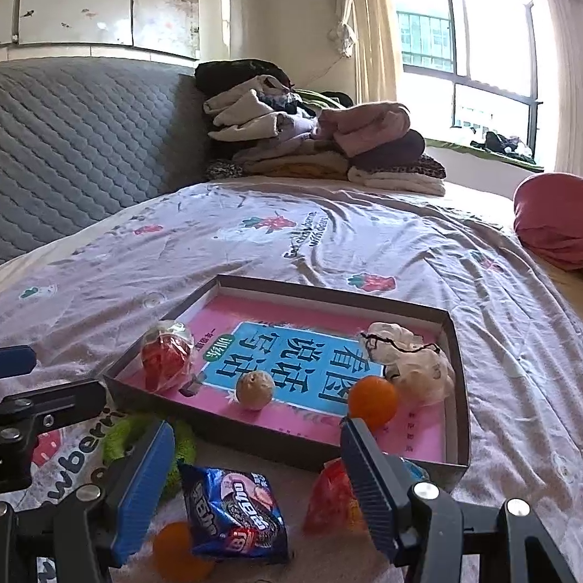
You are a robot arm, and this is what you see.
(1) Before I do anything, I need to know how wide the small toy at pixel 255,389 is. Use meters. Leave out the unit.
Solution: 0.031
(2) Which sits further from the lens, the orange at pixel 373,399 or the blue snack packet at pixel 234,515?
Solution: orange
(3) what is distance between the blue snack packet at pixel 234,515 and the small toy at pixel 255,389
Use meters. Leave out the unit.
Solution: 0.114
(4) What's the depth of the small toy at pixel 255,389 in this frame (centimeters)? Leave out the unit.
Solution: 26.1
